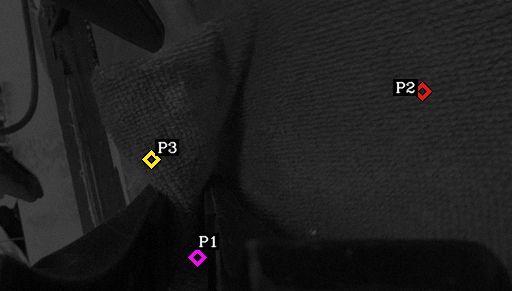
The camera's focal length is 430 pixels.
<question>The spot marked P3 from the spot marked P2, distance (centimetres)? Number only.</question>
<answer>6.8</answer>
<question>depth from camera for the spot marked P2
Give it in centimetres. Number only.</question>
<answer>8.7</answer>
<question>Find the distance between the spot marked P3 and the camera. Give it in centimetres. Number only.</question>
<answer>11.4</answer>
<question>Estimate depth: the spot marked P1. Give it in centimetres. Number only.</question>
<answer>12.2</answer>
